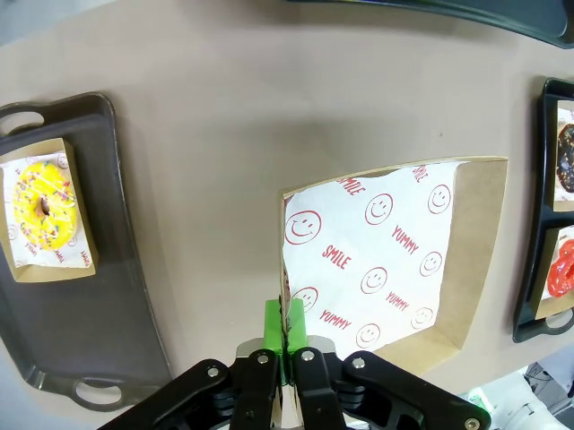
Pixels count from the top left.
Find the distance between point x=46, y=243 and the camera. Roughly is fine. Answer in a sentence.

From the lens, point x=46, y=243 is about 277 mm away.

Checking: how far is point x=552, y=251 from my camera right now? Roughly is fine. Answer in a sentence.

The camera is separated from point x=552, y=251 by 336 mm.

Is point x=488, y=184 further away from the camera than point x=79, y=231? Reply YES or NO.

NO.

